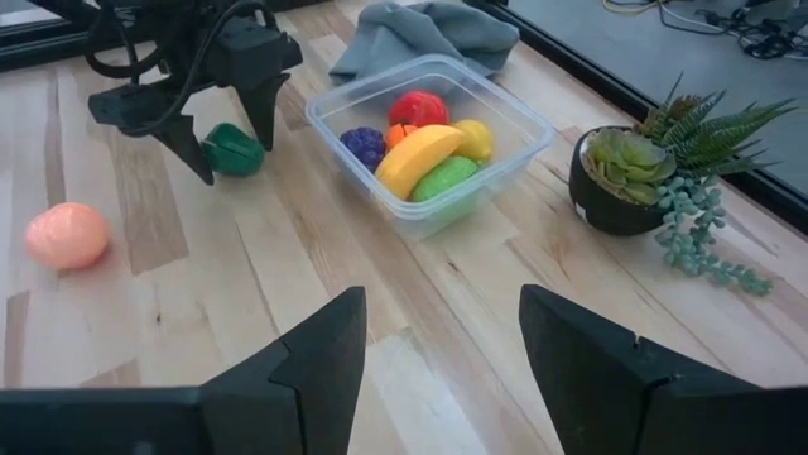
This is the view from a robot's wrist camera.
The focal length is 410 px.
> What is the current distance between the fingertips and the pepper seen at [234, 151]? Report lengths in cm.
33.6
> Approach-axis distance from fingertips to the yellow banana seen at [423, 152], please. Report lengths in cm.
23.7
